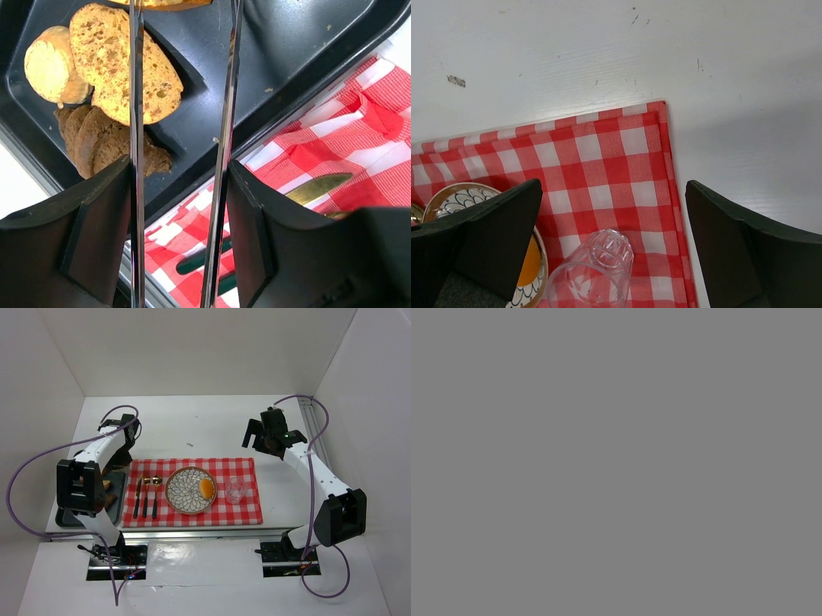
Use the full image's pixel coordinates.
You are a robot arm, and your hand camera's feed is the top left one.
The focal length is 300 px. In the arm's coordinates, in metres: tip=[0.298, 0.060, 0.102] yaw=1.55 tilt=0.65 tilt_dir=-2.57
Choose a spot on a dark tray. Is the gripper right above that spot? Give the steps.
Dark tray: pixel (311, 15)
Spot straight below the gripper: (229, 114)
Gap right in the picture ≈ 0.050 m
Gap up in the picture ≈ 0.071 m
Picture right, in the arm's axes = (cos(yaw), sin(yaw)) = (cos(1.55), sin(1.55)) = (0.021, 1.000)
Picture up, in the arm's axes = (-sin(yaw), cos(yaw)) = (-1.000, 0.021)
Move = gap right × picture right + gap up × picture up = 0.050 × (0.021, 1.000) + 0.071 × (-1.000, 0.021) = (-0.070, 0.051) m
New position = tip + move = (0.298, 0.060) + (-0.070, 0.051) = (0.228, 0.111) m
Distance to move = √((-0.070)² + 0.051²) = 0.087 m
Lined up (within 0.02 m)? 0.087 ≥ 0.02, so no
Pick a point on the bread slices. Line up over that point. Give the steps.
Bread slices: pixel (120, 60)
Spot straight below the gripper: (229, 114)
Gap right in the picture ≈ -0.079 m
Gap up in the picture ≈ 0.039 m
Picture right, in the arm's axes = (cos(yaw), sin(yaw)) = (cos(1.55), sin(1.55)) = (0.021, 1.000)
Picture up, in the arm's axes = (-sin(yaw), cos(yaw)) = (-1.000, 0.021)
Move = gap right × picture right + gap up × picture up = -0.079 × (0.021, 1.000) + 0.039 × (-1.000, 0.021) = (-0.041, -0.078) m
New position = tip + move = (0.298, 0.060) + (-0.041, -0.078) = (0.257, -0.018) m
Distance to move = √((-0.041)² + (-0.078)²) = 0.088 m
Lined up before the move (within 0.02 m)? 0.088 ≥ 0.02, so no
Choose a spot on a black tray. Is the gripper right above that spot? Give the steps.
Black tray: pixel (311, 0)
Spot straight below the gripper: (229, 114)
Gap right in the picture ≈ 0.048 m
Gap up in the picture ≈ 0.080 m
Picture right, in the arm's axes = (cos(yaw), sin(yaw)) = (cos(1.55), sin(1.55)) = (0.021, 1.000)
Picture up, in the arm's axes = (-sin(yaw), cos(yaw)) = (-1.000, 0.021)
Move = gap right × picture right + gap up × picture up = 0.048 × (0.021, 1.000) + 0.080 × (-1.000, 0.021) = (-0.079, 0.050) m
New position = tip + move = (0.298, 0.060) + (-0.079, 0.050) = (0.219, 0.110) m
Distance to move = √((-0.079)² + 0.050²) = 0.093 m
Lined up (within 0.02 m)? 0.093 ≥ 0.02, so no
